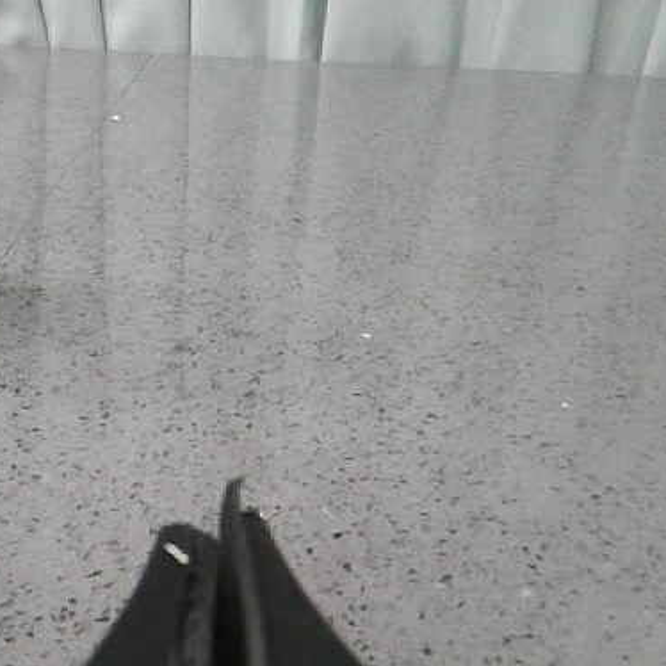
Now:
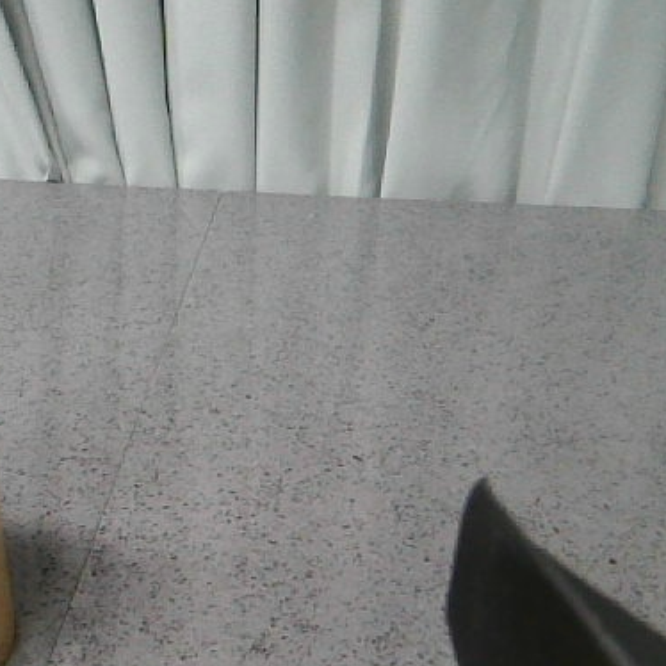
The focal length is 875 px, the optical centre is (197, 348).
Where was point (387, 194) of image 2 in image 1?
[328, 59]
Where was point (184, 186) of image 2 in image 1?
[113, 47]
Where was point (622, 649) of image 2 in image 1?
on the gripper
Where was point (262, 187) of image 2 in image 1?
[197, 49]
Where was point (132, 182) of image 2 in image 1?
[57, 44]
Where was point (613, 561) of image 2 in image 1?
[581, 290]
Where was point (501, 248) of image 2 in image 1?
[446, 94]
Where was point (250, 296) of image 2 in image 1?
[181, 118]
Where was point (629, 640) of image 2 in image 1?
on the gripper
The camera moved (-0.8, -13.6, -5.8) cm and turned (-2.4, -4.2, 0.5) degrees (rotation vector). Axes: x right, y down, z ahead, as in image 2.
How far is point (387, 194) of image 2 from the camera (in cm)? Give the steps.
In image 1: (328, 59)
Lens distortion: small
Without the rotation = (328, 59) rotated by (2.4, 4.2, -0.5) degrees = (394, 12)
Parallax in y = 12 - 194 = -182 px
Pixels from centre = 12 - 348 = -336 px
Depth = (focal length * move down - pixels from centre * move ahead) / parallax = (875 * (-13.6) - (-336) * (-5.8)) / (-182) = (-11900 - 1948.8) / (-182) = -13848.8 / (-182) = 76.1 cm
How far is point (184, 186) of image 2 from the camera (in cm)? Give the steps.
In image 1: (113, 47)
Lens distortion: small
Without the rotation = (113, 47) rotated by (2.4, 4.2, -0.5) degrees = (174, 7)
Parallax in y = 7 - 186 = -179 px
Pixels from centre = 7 - 348 = -341 px
Depth = (focal length * move down - pixels from centre * move ahead) / parallax = (875 * (-13.6) - (-341) * (-5.8)) / (-179) = (-11900 - 1977.8) / (-179) = -13877.8 / (-179) = 77.5 cm
